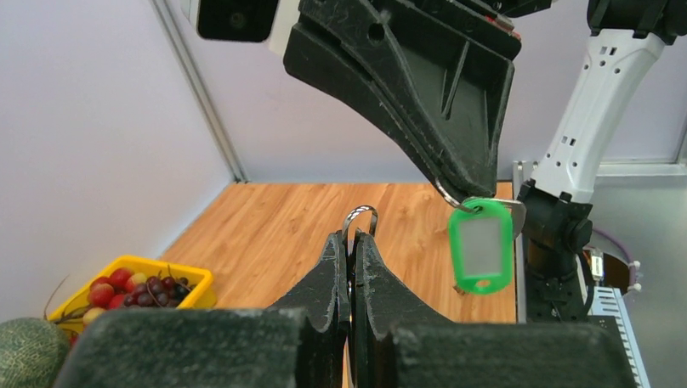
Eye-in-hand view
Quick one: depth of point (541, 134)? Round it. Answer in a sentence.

The distance from the camera to point (541, 134) is 0.73 meters.

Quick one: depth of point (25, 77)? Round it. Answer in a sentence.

The distance from the camera to point (25, 77) is 0.60 meters.

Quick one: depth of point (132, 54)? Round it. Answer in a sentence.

The distance from the camera to point (132, 54) is 0.77 meters.

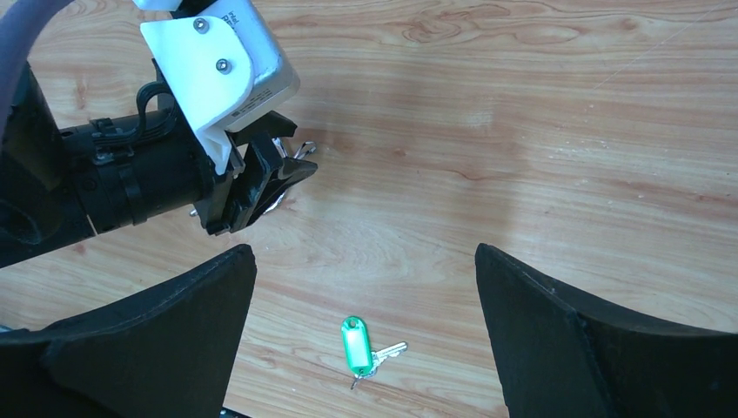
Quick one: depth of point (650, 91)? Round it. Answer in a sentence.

The distance from the camera to point (650, 91) is 0.25 meters.

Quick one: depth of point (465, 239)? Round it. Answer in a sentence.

The distance from the camera to point (465, 239) is 0.29 meters.

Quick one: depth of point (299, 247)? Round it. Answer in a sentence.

The distance from the camera to point (299, 247) is 0.33 meters.

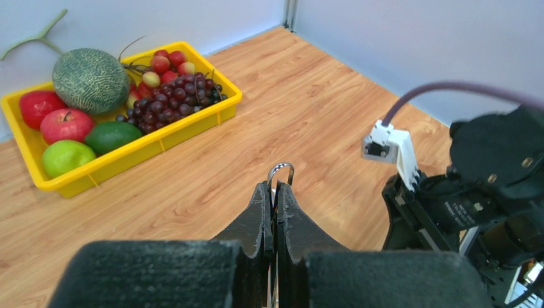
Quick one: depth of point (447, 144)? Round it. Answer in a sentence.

The distance from the camera to point (447, 144) is 0.62 meters.

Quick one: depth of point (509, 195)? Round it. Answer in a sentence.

The distance from the camera to point (509, 195) is 0.19 meters.

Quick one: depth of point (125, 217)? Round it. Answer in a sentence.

The distance from the camera to point (125, 217) is 0.45 meters.

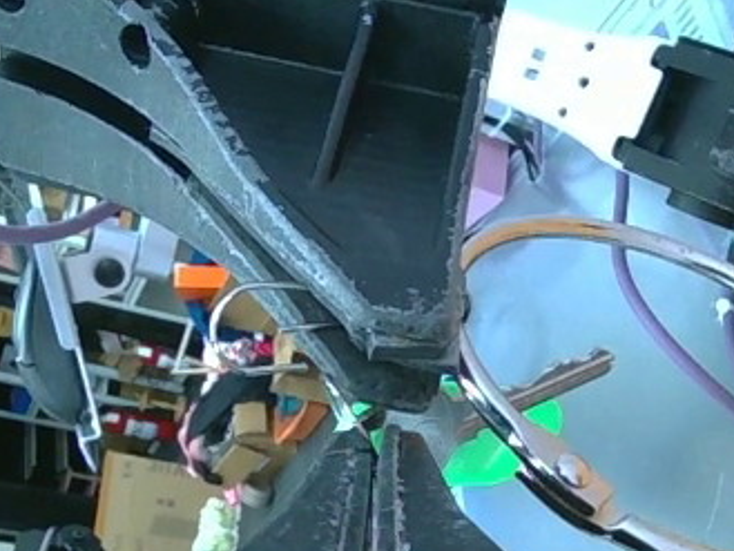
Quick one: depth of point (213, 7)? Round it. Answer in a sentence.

The distance from the camera to point (213, 7) is 0.18 meters.

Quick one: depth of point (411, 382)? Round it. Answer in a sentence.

The distance from the camera to point (411, 382) is 0.13 meters.

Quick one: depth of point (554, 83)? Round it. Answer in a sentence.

The distance from the camera to point (554, 83) is 0.49 meters.

